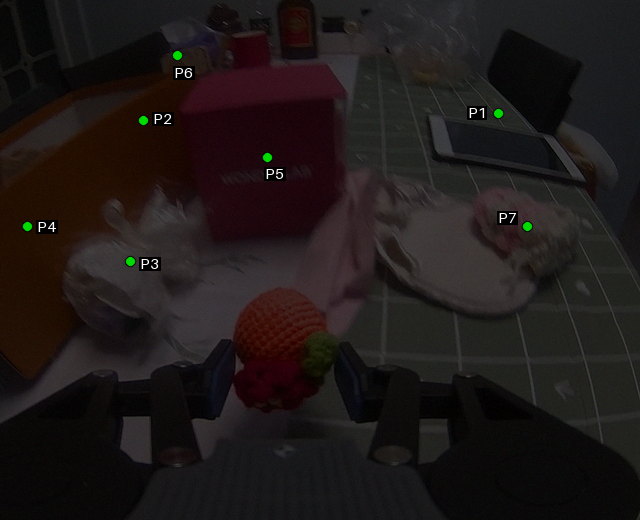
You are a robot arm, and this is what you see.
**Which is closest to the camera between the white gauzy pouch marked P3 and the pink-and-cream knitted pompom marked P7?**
The white gauzy pouch

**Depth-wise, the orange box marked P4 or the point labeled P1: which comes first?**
The orange box marked P4

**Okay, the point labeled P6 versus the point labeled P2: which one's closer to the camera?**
The point labeled P2

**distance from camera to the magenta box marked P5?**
Approximately 25.8 cm

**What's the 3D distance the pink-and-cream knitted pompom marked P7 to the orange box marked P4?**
Approximately 34.9 cm

